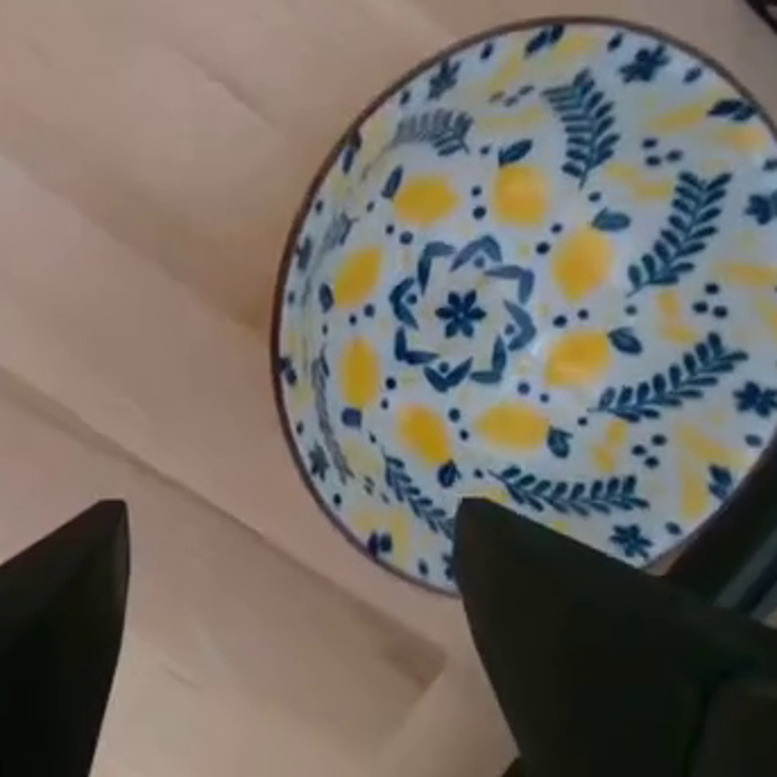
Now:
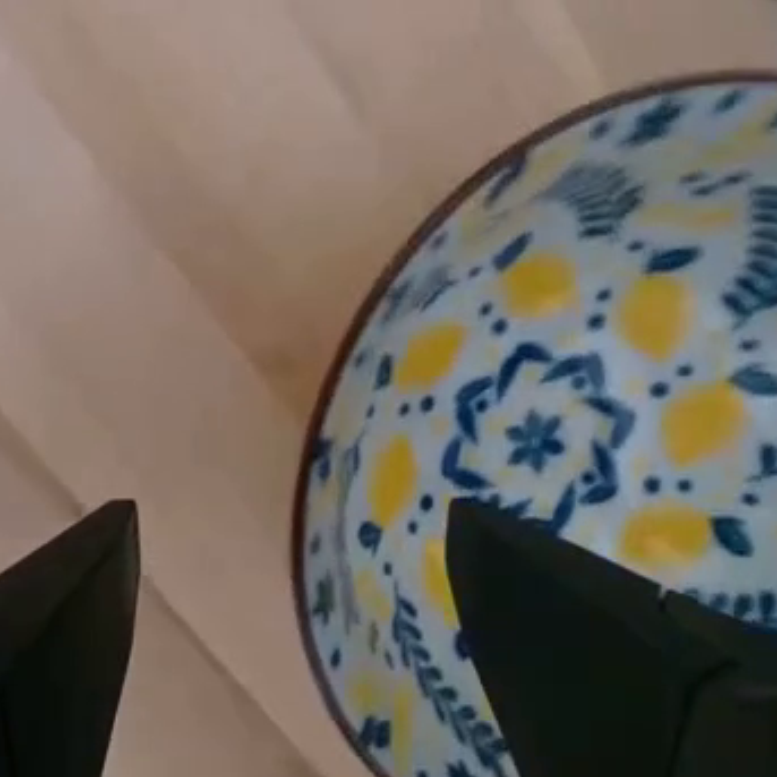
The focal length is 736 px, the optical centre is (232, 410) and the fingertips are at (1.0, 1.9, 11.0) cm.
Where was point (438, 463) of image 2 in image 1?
[391, 351]
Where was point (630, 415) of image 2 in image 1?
[528, 274]
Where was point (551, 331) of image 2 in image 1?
[448, 229]
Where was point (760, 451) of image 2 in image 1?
[628, 273]
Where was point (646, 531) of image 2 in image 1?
[564, 356]
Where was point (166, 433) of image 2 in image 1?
[176, 385]
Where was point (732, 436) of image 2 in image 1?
[606, 266]
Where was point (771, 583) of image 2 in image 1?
[659, 367]
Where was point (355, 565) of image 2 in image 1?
[343, 440]
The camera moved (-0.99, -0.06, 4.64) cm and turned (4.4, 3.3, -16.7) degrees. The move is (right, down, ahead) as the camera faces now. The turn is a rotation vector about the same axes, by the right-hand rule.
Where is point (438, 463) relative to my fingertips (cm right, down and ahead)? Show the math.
In image 1: (391, 351)
Lens distortion: small
With the camera's turn undone = (391, 351) rotated by (-4.4, -3.3, 16.7) degrees = (350, 449)
Disparity in x = 350 - 438 = -88 px
Pixels from centre = 350 - 232 = 118 px
Depth = (focal length × move right - pixels from centre × move ahead) / disparity = (736 × (-0.99) - 118 × 4.64) / (-88) = (-728.64 - 547.52) / (-88) = -1276.16 / (-88) = 14.5 cm
Right of the camera = (x - centre x) × depth / focal length = (438 - 232) × 14.5 / 736 = 4.1 cm
Down from the camera = (y - centre y) × depth / focal length = (463 - 410) × 14.5 / 736 = 1.0 cm
Offset = (right, down, depth) - fingertips = (4.1, 1.0, 14.5) - (1.0, 1.9, 11.0) = (3.1, -0.9, 3.5) cm
Is that point where the fingertips would close? no
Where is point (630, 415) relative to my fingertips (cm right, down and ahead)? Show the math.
In image 1: (528, 274)
Lens distortion: small
With the camera's turn undone = (528, 274) rotated by (-4.4, -3.3, 16.7) degrees = (496, 415)
Disparity in x = 496 - 630 = -134 px
Pixels from centre = 496 - 232 = 264 px
Depth = (focal length × move right - pixels from centre × move ahead) / disparity = (736 × (-0.99) - 264 × 4.64) / (-134) = (-728.64 - 1224.96) / (-134) = -1953.6 / (-134) = 14.6 cm
Right of the camera = (x - centre x) × depth / focal length = (630 - 232) × 14.6 / 736 = 7.9 cm
Down from the camera = (y - centre y) × depth / focal length = (415 - 410) × 14.6 / 736 = 0.1 cm
Offset = (right, down, depth) - fingertips = (7.9, 0.1, 14.6) - (1.0, 1.9, 11.0) = (6.9, -1.8, 3.6) cm
Is that point where the fingertips would close? no
